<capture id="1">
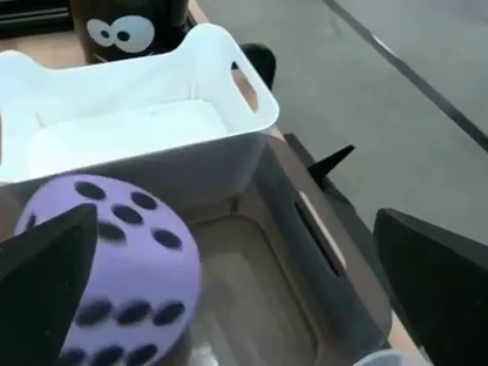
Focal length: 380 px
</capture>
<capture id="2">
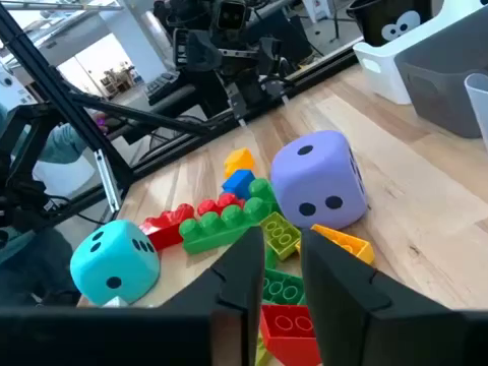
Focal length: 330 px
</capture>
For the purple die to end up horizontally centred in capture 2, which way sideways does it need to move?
left
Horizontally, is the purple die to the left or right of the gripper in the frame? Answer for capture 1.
left
